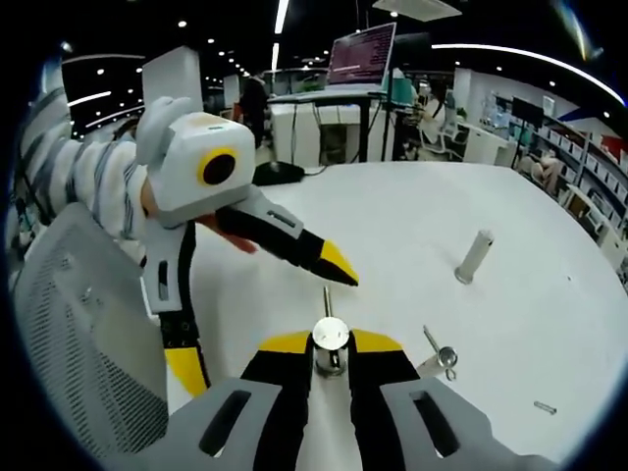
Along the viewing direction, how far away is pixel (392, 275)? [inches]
Roughly 8.3 inches from the viewpoint.

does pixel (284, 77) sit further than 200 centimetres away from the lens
Yes

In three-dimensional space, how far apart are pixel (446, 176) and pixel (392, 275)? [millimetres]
My estimate is 379 millimetres.

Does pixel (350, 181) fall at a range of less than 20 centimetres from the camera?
No

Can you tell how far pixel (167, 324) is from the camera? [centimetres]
Approximately 9.6 centimetres.

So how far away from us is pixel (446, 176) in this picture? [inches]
Close to 17.2 inches.

